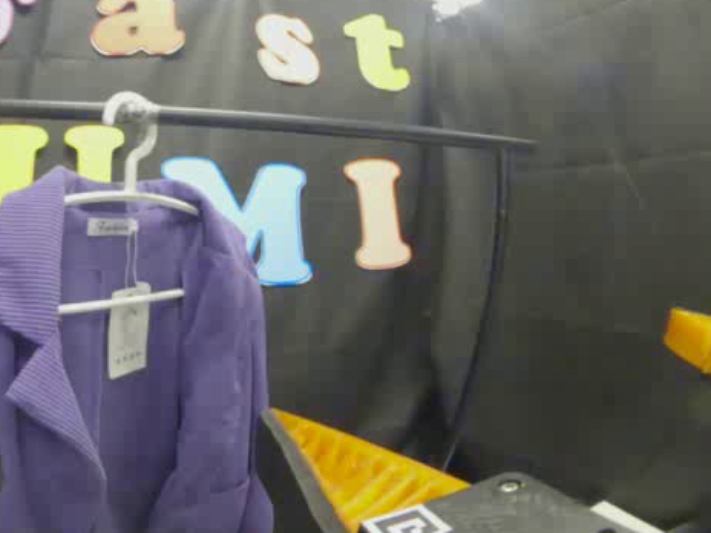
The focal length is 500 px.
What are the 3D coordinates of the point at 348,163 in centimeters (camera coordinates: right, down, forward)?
(-1.2, -30.8, 130.3)

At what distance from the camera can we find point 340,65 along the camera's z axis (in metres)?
1.344

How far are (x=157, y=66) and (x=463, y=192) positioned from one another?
94.6 centimetres

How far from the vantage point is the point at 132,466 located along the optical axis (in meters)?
0.475

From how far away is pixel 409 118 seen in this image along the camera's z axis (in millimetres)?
1455

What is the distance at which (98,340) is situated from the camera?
1.300 feet

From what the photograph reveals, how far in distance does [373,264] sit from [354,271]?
0.065 metres

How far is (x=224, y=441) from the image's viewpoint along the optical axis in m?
0.491

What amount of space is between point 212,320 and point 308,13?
1240mm

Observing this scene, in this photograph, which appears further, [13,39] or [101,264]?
[13,39]

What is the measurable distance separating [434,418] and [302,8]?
4.774 feet

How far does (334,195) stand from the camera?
4.187ft

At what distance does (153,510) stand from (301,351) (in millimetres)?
727

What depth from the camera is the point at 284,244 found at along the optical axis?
1.183 metres

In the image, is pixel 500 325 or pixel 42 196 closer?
pixel 42 196

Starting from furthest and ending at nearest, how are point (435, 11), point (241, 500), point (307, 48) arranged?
point (435, 11) > point (307, 48) > point (241, 500)

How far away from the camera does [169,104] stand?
3.517ft

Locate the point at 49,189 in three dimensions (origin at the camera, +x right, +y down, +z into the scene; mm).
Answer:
(-212, -59, 287)

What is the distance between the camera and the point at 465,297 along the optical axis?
1.388 meters

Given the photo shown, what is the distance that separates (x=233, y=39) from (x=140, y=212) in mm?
998

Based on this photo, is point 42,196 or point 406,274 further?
point 406,274

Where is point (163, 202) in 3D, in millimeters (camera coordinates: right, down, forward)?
(-181, -68, 430)

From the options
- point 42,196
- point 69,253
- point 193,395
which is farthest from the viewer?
point 193,395
